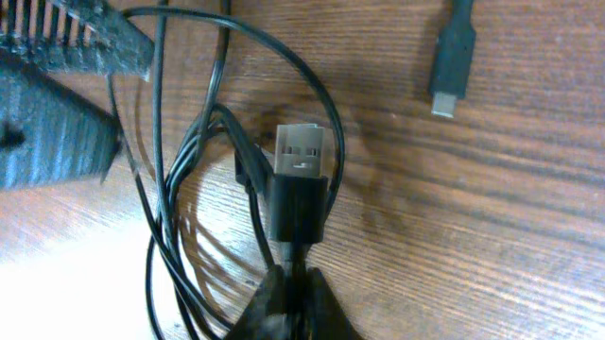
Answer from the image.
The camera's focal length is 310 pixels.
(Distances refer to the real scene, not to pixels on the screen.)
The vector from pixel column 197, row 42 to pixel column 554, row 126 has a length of 16.3 cm.
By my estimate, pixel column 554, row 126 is 9.6 cm from the camera.
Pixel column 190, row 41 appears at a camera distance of 16.8 cm.
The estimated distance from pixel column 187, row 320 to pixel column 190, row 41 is 15.8 cm.
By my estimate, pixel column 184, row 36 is 17.0 cm from the camera.
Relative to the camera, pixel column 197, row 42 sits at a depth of 16.6 cm.
